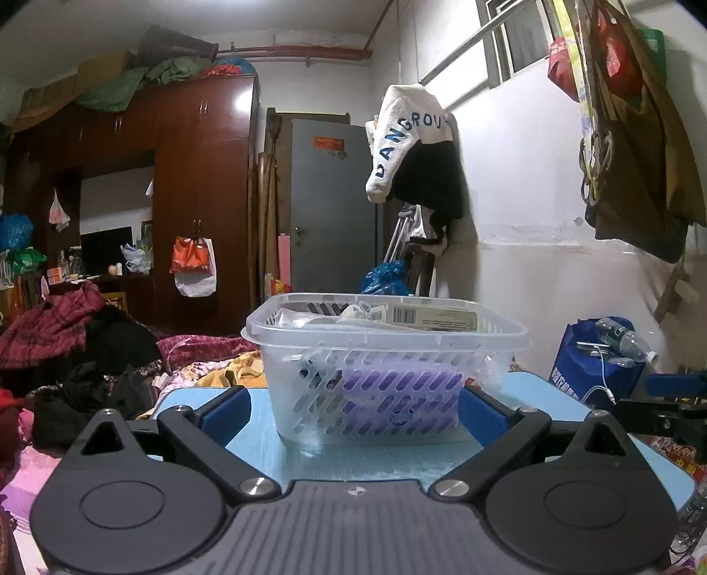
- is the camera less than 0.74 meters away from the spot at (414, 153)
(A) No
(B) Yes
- A
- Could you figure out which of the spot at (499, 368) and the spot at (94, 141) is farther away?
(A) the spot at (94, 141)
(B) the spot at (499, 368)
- A
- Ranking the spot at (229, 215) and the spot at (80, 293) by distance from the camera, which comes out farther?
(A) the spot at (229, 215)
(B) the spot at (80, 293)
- A
